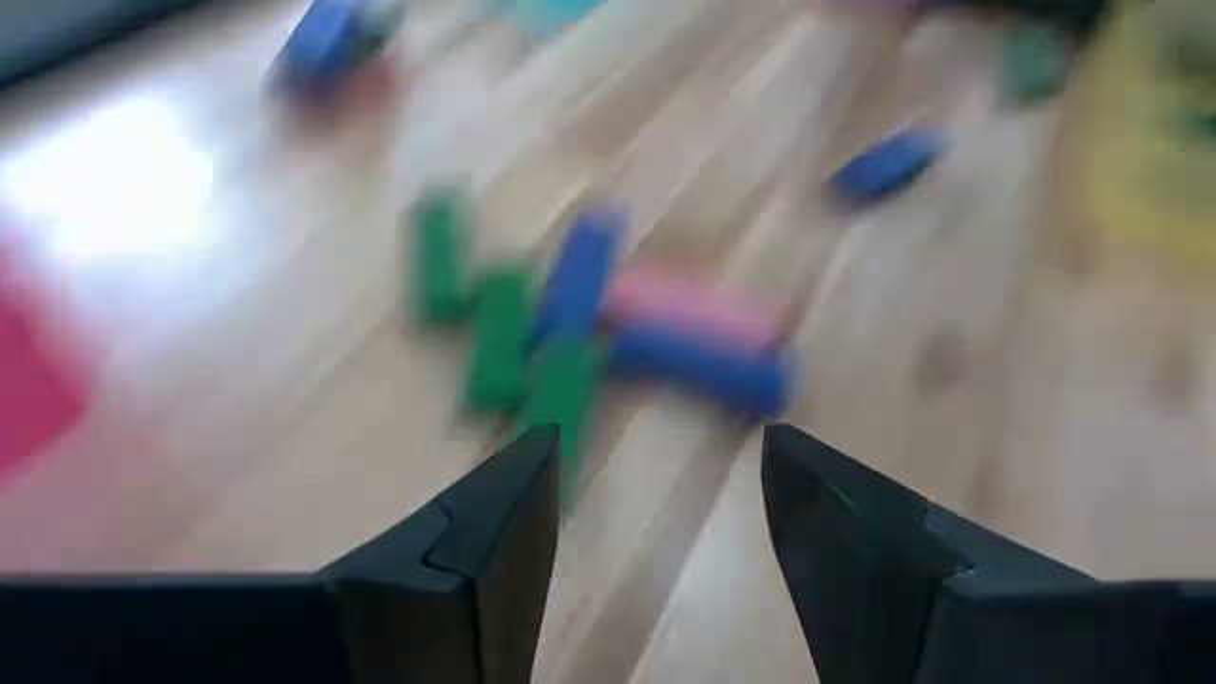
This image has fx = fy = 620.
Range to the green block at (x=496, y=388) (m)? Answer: 0.236 meters
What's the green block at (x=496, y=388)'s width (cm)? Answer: 2.1 centimeters
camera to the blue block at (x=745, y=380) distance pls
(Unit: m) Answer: 0.251 meters
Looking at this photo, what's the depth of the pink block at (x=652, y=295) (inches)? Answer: 10.7 inches
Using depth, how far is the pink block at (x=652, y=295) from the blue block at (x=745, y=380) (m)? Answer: 0.056 meters
